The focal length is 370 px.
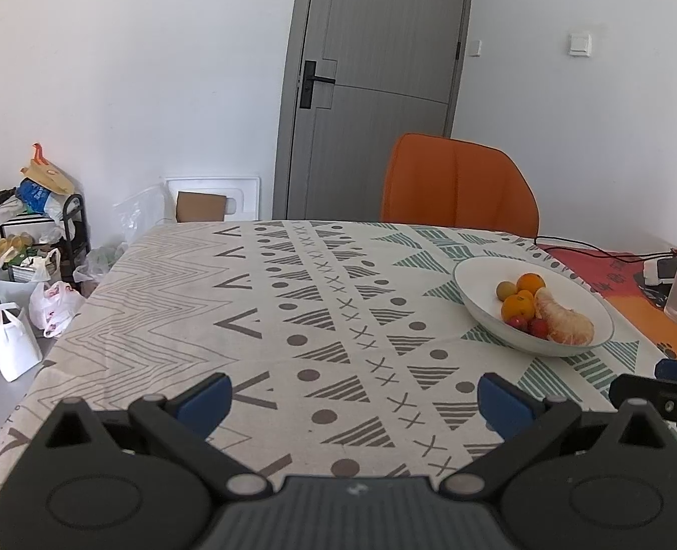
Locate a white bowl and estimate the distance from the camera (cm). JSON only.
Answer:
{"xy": [480, 272], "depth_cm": 44.9}

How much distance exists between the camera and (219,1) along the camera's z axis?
4.258ft

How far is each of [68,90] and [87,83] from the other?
0.375 ft

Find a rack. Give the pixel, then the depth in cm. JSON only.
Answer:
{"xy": [69, 212], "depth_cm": 140.2}

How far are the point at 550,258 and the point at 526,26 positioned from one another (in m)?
1.24

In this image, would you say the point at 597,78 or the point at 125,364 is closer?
the point at 125,364

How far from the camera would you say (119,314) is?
329 mm

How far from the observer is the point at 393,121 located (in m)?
1.75

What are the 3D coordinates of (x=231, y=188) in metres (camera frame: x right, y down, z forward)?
(-0.516, -0.415, 1.712)

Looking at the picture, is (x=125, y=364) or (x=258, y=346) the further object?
(x=258, y=346)

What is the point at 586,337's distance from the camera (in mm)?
311

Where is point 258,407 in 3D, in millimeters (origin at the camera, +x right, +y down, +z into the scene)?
(-59, 96, 255)

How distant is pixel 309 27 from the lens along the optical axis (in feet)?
4.75

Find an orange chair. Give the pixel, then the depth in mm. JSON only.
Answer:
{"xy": [455, 184], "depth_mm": 952}

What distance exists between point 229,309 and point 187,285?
0.08 m

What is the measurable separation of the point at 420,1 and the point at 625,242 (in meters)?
1.50

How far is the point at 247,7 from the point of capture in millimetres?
1345

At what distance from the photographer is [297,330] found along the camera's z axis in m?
0.34

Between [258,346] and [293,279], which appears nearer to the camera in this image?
[258,346]

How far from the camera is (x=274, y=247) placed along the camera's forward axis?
1.688ft
